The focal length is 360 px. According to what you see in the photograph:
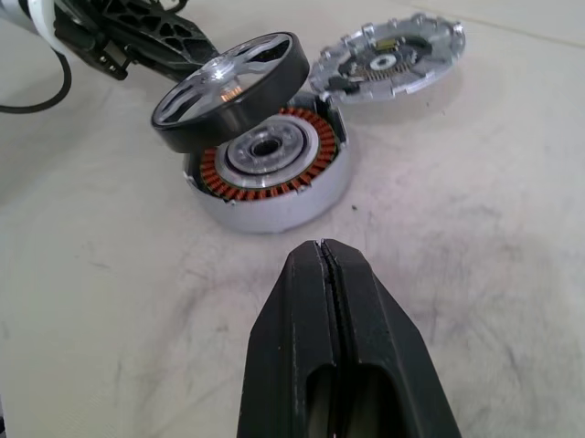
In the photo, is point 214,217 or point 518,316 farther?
point 214,217

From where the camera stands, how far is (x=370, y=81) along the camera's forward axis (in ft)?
0.65

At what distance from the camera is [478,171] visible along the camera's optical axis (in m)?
0.18

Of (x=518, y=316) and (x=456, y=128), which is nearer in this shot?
(x=518, y=316)

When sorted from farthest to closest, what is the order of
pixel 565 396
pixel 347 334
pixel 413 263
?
pixel 413 263, pixel 565 396, pixel 347 334

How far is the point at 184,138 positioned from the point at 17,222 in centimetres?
14.8

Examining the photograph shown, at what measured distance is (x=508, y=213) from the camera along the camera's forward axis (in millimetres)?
164

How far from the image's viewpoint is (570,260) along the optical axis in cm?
14.5

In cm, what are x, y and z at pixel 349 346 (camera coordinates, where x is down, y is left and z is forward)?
(2.2, -1.0, 6.1)

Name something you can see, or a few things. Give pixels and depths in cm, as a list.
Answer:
- motor housing (275, 182): 17.4 cm
- rotor (228, 87): 17.8 cm

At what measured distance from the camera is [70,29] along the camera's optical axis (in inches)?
7.36

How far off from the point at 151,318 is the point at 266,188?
81 mm

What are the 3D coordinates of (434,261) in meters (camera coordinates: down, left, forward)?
(0.019, -0.064, 0.157)

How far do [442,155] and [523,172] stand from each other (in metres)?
0.04

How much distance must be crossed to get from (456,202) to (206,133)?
0.398 ft

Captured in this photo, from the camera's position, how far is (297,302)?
68mm

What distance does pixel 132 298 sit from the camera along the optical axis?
174mm

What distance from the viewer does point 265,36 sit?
0.18 m
